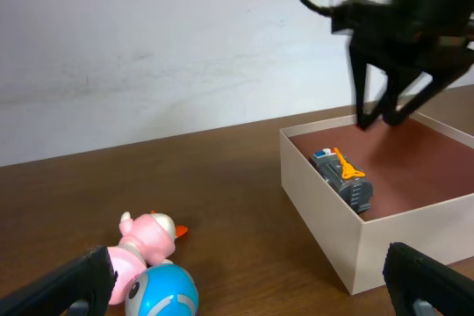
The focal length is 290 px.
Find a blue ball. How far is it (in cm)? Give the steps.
Pixel: (161, 294)
Opposite edges: (130, 290), (196, 290)
Span in pixels = 196 - 130 = 66 px
True span: about 5.2 cm
Depth = focal length * true span / span in pixels = 290 * 5.2 / 66 = 22.8 cm
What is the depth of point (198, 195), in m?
0.427
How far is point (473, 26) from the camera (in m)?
0.199
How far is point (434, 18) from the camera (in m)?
0.194
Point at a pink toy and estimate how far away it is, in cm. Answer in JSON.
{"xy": [147, 245], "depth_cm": 29.8}
